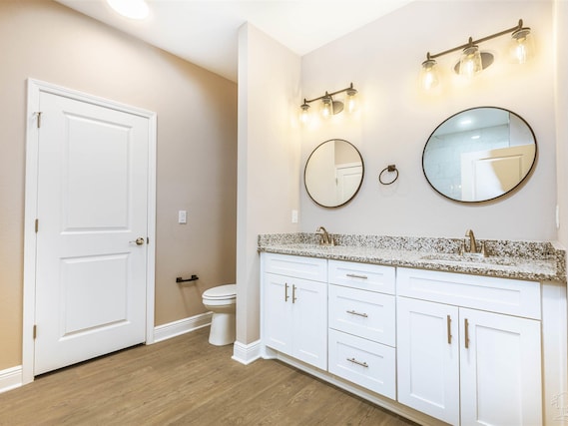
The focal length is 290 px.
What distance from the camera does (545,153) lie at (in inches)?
63.9

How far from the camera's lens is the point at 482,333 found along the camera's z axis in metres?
1.31

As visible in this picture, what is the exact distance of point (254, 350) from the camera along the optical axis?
7.45 feet

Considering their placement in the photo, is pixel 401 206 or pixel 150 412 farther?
pixel 401 206

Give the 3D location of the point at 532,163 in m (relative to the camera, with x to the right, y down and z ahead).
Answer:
(1.45, -0.29, 1.65)

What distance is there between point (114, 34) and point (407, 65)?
239 centimetres

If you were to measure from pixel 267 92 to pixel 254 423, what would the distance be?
2.36m

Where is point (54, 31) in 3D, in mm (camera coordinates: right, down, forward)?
(-1654, -1311, 2084)

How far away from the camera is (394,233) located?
2.17m

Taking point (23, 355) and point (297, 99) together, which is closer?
point (23, 355)

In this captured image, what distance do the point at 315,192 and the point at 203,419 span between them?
187 cm

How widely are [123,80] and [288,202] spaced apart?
5.76 ft

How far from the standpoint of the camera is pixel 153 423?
5.10 feet

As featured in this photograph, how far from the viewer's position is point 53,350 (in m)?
2.05

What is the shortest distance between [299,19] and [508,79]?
155 centimetres

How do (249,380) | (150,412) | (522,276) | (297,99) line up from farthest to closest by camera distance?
(297,99) → (249,380) → (150,412) → (522,276)

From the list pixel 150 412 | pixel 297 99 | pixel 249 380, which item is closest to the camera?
pixel 150 412

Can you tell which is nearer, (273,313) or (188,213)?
(273,313)

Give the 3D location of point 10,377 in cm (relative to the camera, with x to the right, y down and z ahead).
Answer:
(-177, 106, 187)

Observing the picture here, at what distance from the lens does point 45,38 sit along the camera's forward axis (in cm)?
204

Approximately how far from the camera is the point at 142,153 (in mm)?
2530

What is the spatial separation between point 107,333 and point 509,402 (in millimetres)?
2632

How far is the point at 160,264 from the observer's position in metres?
2.64
